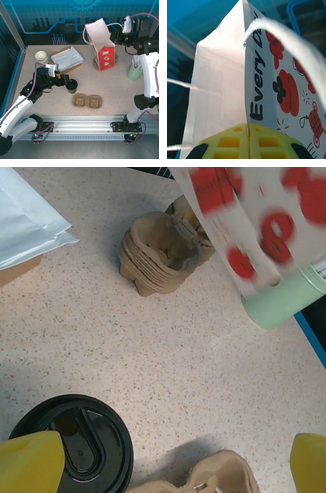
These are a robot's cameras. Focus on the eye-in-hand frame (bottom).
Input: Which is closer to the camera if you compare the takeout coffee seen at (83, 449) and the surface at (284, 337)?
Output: the takeout coffee seen at (83, 449)
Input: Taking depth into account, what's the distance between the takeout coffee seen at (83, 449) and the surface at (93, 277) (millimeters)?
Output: 292 millimeters
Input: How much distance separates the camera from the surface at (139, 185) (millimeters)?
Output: 638 millimeters
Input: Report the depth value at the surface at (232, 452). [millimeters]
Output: 367 millimeters
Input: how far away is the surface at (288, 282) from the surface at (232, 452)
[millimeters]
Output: 331 millimeters
